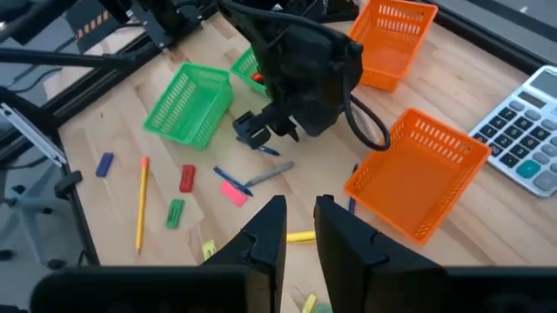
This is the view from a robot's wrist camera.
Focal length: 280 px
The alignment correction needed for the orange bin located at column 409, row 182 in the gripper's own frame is 17.8 cm right and 11.6 cm down.
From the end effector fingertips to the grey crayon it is 35.0 cm.
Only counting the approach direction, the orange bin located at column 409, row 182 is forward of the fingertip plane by 26.8 cm.
